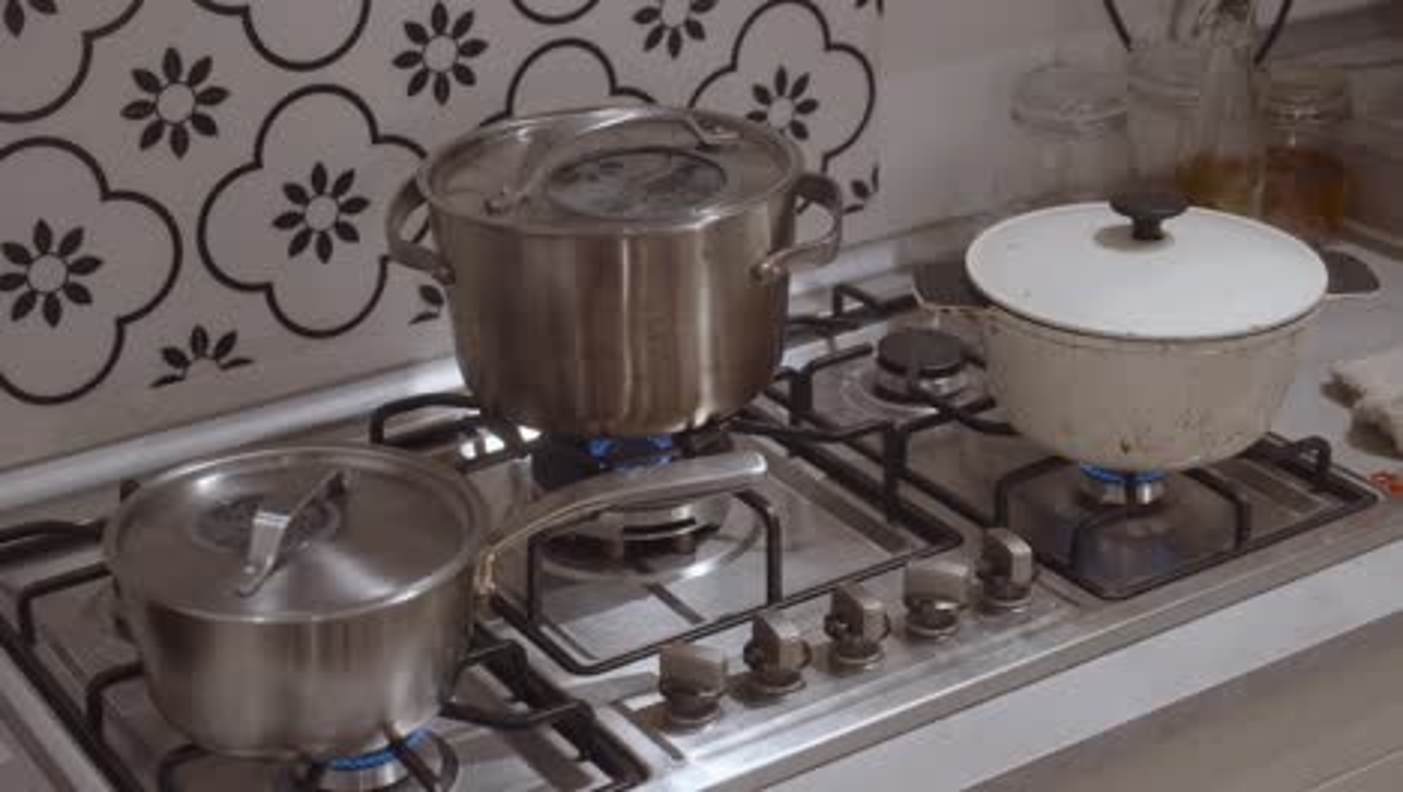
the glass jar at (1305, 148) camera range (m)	2.56
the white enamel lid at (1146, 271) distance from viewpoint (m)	2.06
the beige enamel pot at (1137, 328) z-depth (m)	2.00
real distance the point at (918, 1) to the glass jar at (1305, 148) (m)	0.35
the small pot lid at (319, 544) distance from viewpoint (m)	1.82
